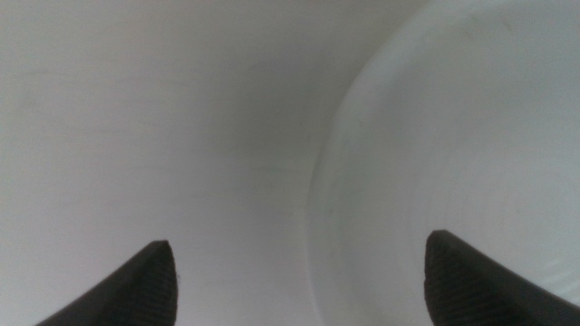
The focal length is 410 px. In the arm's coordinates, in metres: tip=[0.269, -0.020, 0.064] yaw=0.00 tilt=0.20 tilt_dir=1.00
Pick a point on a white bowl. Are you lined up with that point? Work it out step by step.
White bowl: pixel (435, 154)
Where the gripper would land: (289, 223)
Gap right in the picture ≈ 0.056 m
Gap up in the picture ≈ 0.025 m
Picture right, in the arm's axes = (cos(yaw), sin(yaw)) = (cos(0.00), sin(0.00)) = (1.000, 0.000)
Picture up, in the arm's axes = (-sin(yaw), cos(yaw)) = (0.000, 1.000)
Move = gap right × picture right + gap up × picture up = 0.056 × (1.000, 0.000) + 0.025 × (0.000, 1.000) = (0.056, 0.025) m
Goal = tip + move = (0.269, -0.020) + (0.056, 0.025) = (0.325, 0.005) m
Length of the move = √(0.056² + 0.025²) = 0.061 m
Lined up (within 0.02 m)? 0.061 ≥ 0.02, so no
